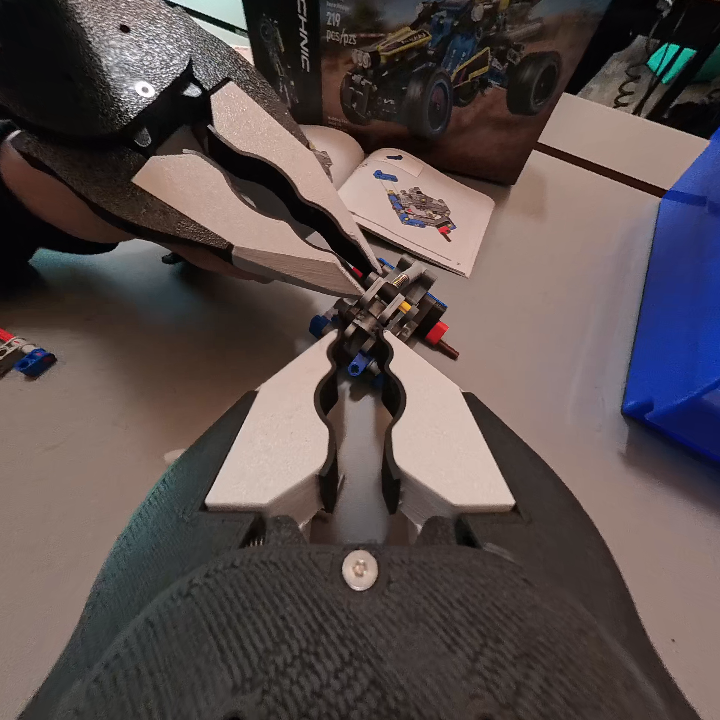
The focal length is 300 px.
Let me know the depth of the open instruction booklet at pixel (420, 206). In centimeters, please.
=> 25.4 cm
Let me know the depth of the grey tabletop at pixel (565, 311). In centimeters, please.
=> 22.1 cm
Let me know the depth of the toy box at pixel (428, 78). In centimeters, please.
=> 23.8 cm
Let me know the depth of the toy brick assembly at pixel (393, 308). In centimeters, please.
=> 14.2 cm
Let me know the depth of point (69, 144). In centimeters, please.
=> 10.6 cm
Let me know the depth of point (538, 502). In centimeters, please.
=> 6.4 cm
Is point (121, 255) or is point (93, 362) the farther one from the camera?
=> point (121, 255)
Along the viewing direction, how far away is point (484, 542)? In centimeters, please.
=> 5.7 cm
